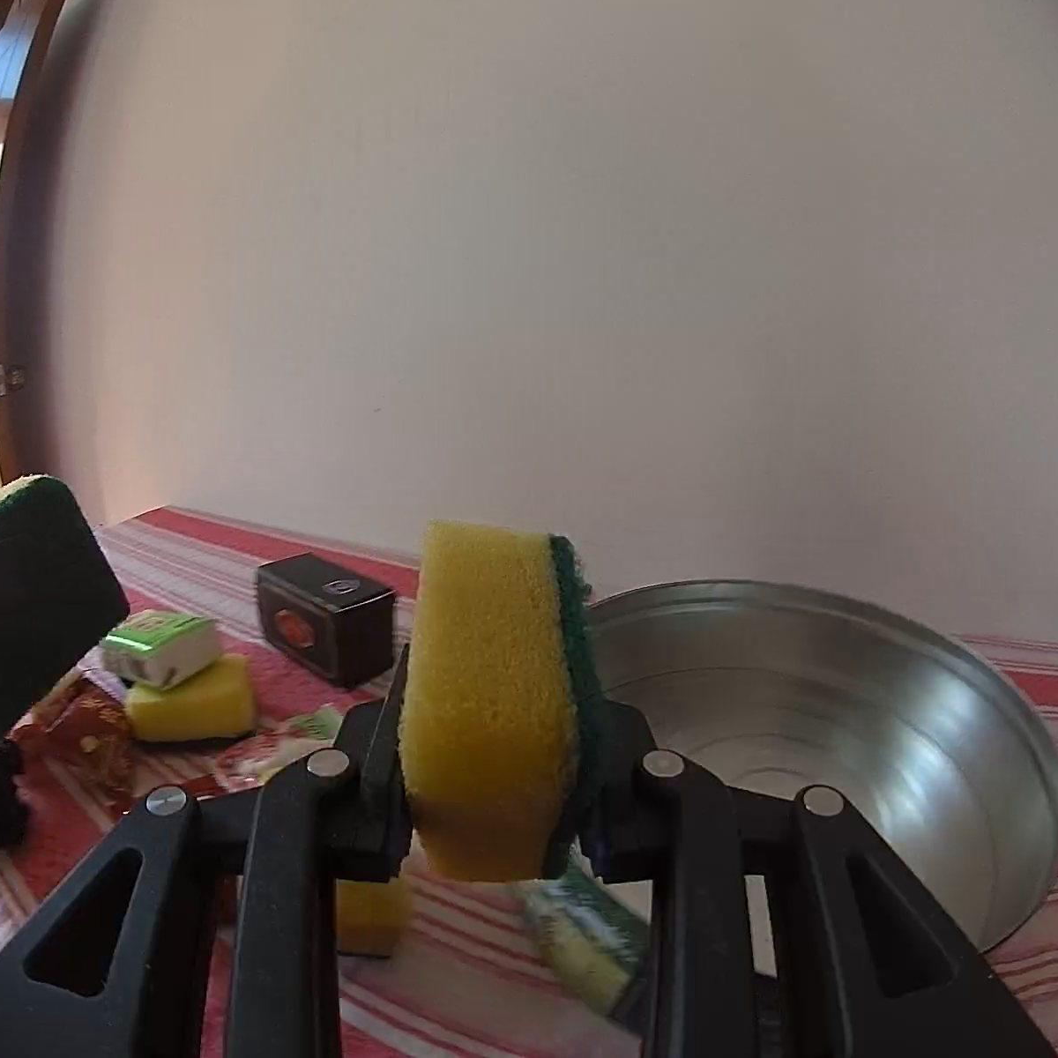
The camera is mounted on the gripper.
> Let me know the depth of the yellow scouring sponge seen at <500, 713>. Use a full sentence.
The yellow scouring sponge seen at <500, 713> is at a depth of 0.071 metres.
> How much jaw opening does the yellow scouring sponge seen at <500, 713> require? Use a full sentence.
A grasp on the yellow scouring sponge seen at <500, 713> requires a jaw opening of about 0.029 metres.
